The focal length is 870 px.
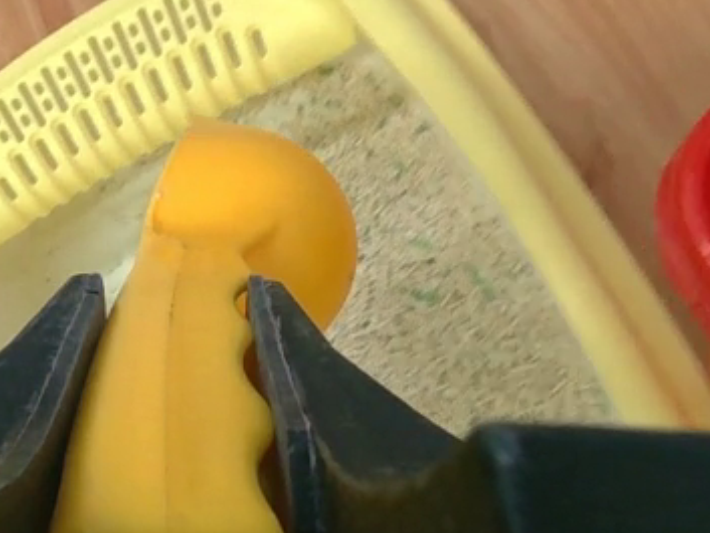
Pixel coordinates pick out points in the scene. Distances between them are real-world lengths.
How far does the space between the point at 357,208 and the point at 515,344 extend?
95 mm

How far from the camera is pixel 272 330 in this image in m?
0.118

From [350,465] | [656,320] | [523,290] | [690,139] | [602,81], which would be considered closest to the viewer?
[350,465]

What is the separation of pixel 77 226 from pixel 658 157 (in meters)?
0.285

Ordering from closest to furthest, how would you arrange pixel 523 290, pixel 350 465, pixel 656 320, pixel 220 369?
pixel 350 465
pixel 220 369
pixel 656 320
pixel 523 290

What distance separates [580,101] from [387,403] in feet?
1.175

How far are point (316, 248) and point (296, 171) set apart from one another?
0.063 feet

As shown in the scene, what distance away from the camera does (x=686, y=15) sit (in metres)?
0.430

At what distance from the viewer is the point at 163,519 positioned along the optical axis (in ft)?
0.264

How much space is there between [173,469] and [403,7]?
28.1cm

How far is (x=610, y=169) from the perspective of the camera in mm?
417

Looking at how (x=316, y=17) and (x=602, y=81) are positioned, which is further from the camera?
(x=602, y=81)

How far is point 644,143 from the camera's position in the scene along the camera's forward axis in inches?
16.44

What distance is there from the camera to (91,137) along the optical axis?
37.5 centimetres

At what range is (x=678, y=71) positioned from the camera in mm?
423

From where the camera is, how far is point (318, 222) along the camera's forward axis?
0.194 metres

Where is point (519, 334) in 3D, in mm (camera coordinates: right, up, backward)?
(67, -28, -395)

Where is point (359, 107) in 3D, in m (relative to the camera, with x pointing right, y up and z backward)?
(0.001, 0.080, -0.441)

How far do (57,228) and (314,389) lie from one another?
38.3 cm

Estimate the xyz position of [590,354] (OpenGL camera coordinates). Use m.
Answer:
(0.062, -0.024, -0.258)

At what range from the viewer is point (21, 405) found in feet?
0.290

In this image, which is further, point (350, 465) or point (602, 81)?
point (602, 81)

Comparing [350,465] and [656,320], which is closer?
[350,465]
